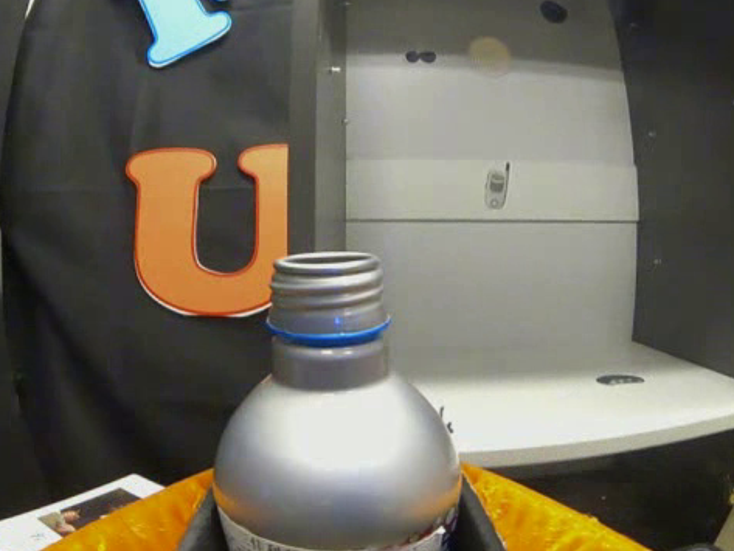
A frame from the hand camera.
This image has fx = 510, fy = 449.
### Can you tell how far pixel (607, 233) is from the camera, in centimetres? No need to be exact. Tell me briefly.
From the lens, pixel (607, 233) is about 52 cm away.

### What margin of depth does the cabinet at (543, 152) have over the upright bottle at (337, 495), in centimetres? No need to be exact. Use a full sentence.
Depth-wise, the cabinet at (543, 152) exceeds the upright bottle at (337, 495) by 43 cm.

### Depth of pixel (669, 357) minus depth of pixel (691, 418), in centimetres? No need to be exact. Use a full sentence.
Taking pixel (691, 418) as the reference, pixel (669, 357) is farther away by 16 cm.

### Tell me the distance from the viewpoint to pixel (34, 284). [centimetres] No need to be exact. Use a full sentence.
From the viewpoint of this photo, pixel (34, 284) is 68 cm away.

### I want the one farther from the camera, pixel (697, 11) or pixel (306, 117). Use a full sentence.
Ranking pixel (697, 11) and pixel (306, 117) by depth, the farther comes out as pixel (697, 11).

### I'd like the distance from the camera to pixel (233, 263). [centimetres] No need to be exact. Tell me briefly.
The distance from the camera to pixel (233, 263) is 70 cm.

